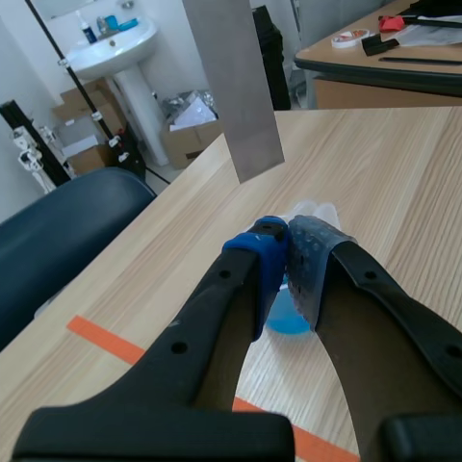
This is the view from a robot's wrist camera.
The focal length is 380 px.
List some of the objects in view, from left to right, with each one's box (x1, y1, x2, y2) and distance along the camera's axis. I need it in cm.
1. black tripod: [25, 0, 170, 185]; 206.3 cm
2. cardboard box: [53, 80, 127, 134]; 235.6 cm
3. white pedestal sink: [67, 17, 168, 166]; 205.3 cm
4. cardboard box: [68, 144, 117, 175]; 212.2 cm
5. cardboard box: [162, 120, 222, 168]; 226.6 cm
6. metal plate: [184, 0, 284, 183]; 22.3 cm
7. blue cup: [266, 276, 310, 335]; 34.5 cm
8. tape roll: [332, 29, 372, 48]; 89.6 cm
9. red plastic object: [379, 16, 405, 33]; 87.8 cm

